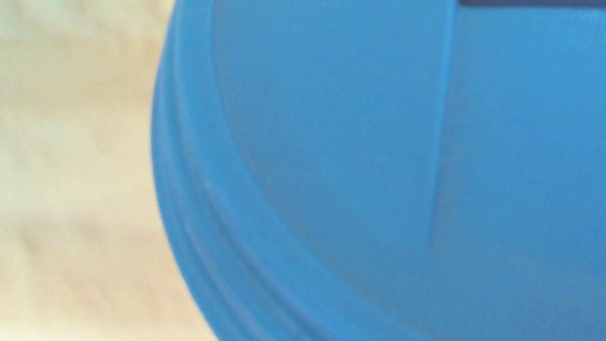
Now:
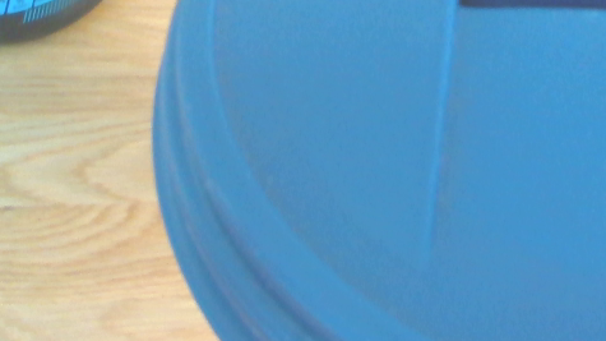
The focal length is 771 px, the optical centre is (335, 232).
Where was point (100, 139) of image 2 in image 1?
out of view
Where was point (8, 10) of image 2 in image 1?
out of view
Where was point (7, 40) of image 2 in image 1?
out of view
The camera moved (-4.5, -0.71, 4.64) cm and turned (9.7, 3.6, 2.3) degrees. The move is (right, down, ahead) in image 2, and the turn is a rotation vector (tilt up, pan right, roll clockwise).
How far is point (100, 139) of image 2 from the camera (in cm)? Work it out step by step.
Match in image 1: out of view, so can't triangulate
Depth by eye ≈ 37.1 cm
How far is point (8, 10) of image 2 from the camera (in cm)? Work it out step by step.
Match in image 1: out of view, so can't triangulate
Depth by eye ≈ 38.3 cm
